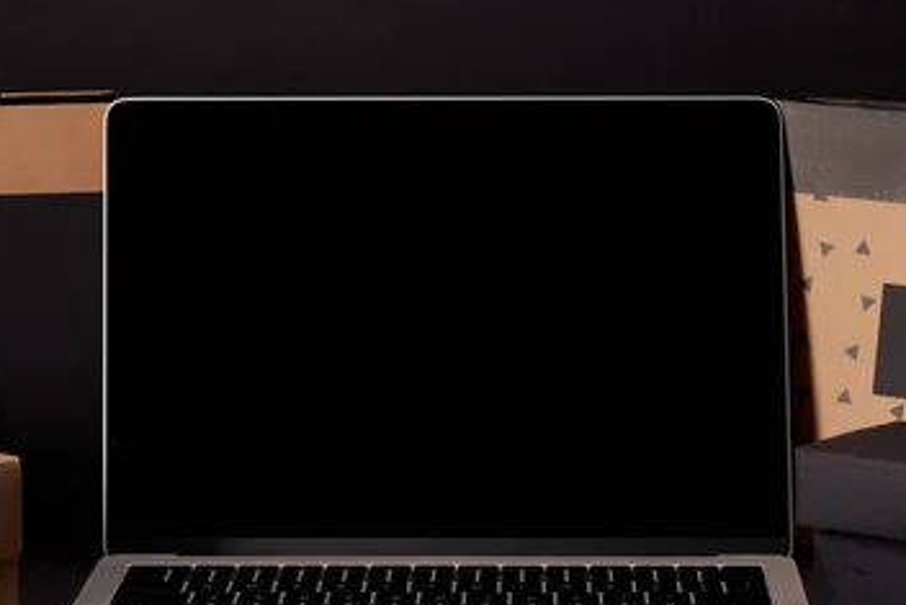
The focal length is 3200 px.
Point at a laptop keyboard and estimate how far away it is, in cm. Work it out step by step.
Pixel: (441, 595)
Endpoints: (117, 595), (770, 601)
Apparent span = sqrt((770 - 117)^2 + (601 - 595)^2) = 653 px
Physical span ≈ 27.1 cm
Depth = focal length * physical span / apparent span = 3200 * 27.1 / 653 = 132.8 cm
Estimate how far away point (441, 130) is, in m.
1.409
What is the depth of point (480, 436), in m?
1.401
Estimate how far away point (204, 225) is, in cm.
140.6
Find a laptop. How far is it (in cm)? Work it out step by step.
Pixel: (443, 408)
Endpoints: (104, 438), (783, 384)
Apparent span = sqrt((783 - 104)^2 + (438 - 384)^2) = 681 px
Physical span ≈ 29.8 cm
Depth = focal length * physical span / apparent span = 3200 * 29.8 / 681 = 140.0 cm
